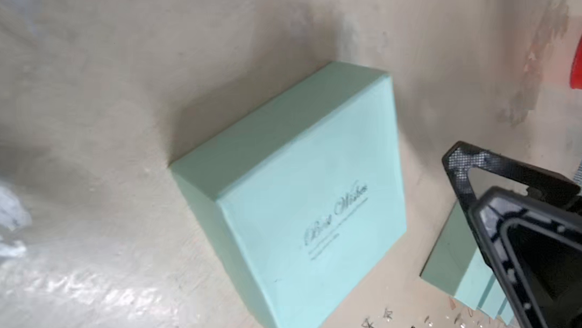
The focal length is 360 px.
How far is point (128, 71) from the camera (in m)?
0.106
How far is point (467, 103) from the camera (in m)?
0.288
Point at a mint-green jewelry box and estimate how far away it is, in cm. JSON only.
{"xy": [292, 183], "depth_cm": 12.8}
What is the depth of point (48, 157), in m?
0.099
